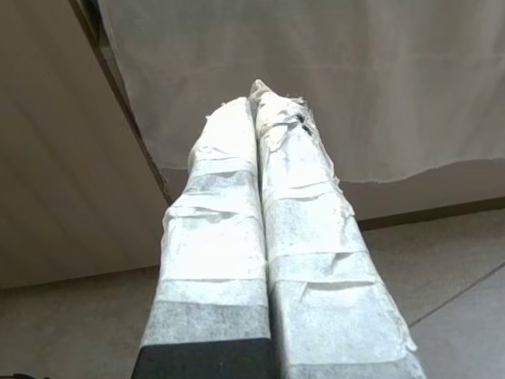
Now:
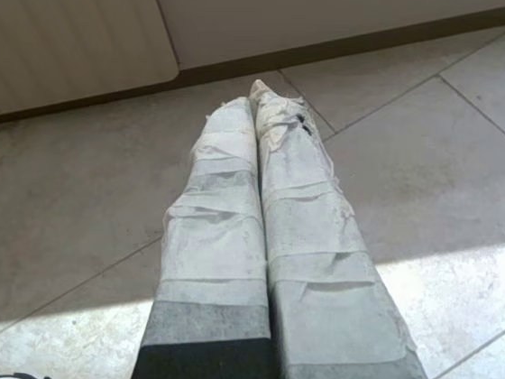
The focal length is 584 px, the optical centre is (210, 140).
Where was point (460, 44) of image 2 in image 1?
out of view
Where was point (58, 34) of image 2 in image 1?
[39, 229]
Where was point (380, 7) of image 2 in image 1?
[445, 188]
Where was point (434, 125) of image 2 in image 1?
out of view
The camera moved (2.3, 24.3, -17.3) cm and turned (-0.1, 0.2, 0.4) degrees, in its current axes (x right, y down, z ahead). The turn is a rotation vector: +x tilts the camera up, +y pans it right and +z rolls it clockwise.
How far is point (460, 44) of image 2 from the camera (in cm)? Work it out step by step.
Same point in image 1: out of view, so can't triangulate
Depth ≈ 90.3 cm
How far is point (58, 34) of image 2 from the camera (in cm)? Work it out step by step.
Same point in image 1: (39, 229)
Lens distortion: small
Corrected for the turn = (39, 229) rotated by (0.1, -0.2, -0.4) degrees = (37, 229)
Shift in y = 229 - 34 = 195 px
Pixels from centre = 229 - 140 = 89 px
Depth = (focal length · move down - pixels from centre · move ahead) / shift = (584 · 24.3 - 89 · (-17.3)) / 195 = (14191.2 - (-1539.7)) / 195 = 15730.9 / 195 = 80.7 cm
